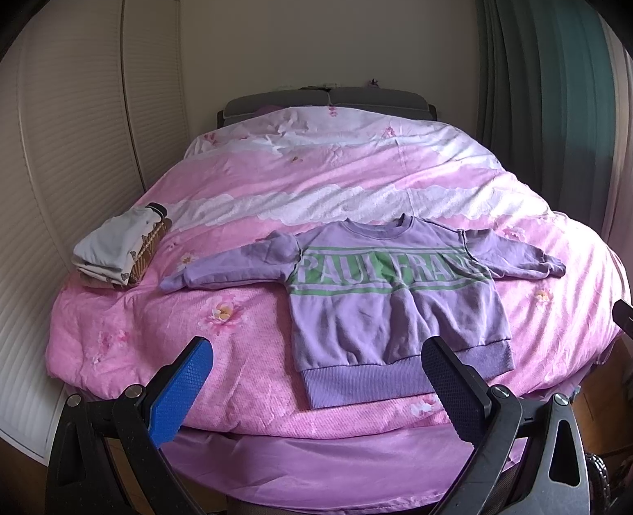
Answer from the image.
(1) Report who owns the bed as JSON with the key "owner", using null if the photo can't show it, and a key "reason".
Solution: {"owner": null, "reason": "The photo does not show who owns the bed."}
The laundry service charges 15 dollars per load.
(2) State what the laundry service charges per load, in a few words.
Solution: 15 dollars
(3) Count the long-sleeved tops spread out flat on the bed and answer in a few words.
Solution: Just one
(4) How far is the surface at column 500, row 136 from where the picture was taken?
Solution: 167.2 centimetres.
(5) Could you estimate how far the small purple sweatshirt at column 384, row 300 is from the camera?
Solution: 38.7 centimetres.
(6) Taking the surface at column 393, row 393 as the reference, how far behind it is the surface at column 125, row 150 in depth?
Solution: 94.1 centimetres.
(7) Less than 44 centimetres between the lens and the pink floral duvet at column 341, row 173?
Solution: No.
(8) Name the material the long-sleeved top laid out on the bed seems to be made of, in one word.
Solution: Fabric
